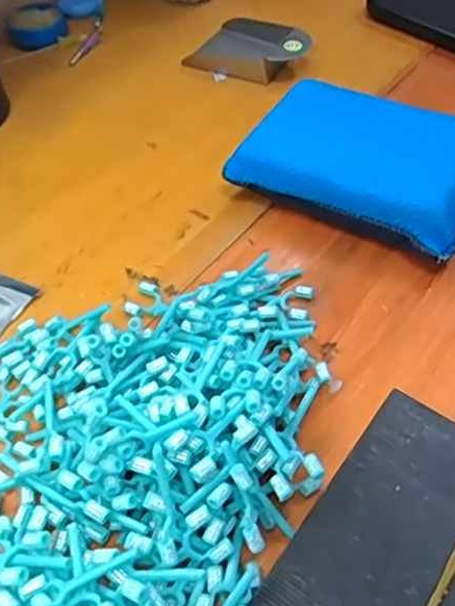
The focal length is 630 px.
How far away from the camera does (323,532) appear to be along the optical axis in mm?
205

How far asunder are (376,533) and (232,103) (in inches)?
10.18

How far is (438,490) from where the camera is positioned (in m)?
0.211

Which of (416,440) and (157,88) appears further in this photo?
(157,88)

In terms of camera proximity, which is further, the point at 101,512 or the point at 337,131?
the point at 337,131

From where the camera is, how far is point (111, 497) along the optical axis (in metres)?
0.208

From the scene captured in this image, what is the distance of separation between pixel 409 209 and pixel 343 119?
0.217 feet

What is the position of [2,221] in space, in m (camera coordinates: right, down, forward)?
(-0.109, -0.040, 0.319)

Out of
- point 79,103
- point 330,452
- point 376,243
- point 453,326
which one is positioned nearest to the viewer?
point 330,452

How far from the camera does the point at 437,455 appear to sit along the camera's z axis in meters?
0.218

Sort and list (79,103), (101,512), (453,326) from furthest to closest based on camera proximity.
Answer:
(79,103) → (453,326) → (101,512)

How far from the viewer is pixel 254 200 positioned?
31.1 centimetres

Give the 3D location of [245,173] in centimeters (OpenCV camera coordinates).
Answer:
(0.9, -6.2, 29.6)

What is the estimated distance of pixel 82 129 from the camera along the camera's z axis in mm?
363

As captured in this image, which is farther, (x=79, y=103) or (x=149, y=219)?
(x=79, y=103)

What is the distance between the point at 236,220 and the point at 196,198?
1.03 inches

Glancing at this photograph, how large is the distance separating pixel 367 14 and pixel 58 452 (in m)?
0.344

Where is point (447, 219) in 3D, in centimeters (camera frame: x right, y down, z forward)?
(9.4, -3.6, 25.9)

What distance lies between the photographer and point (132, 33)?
1.379 ft

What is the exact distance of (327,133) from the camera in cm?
29.2

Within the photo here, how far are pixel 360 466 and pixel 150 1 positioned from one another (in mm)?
365

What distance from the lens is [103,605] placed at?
186 mm

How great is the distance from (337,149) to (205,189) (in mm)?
73
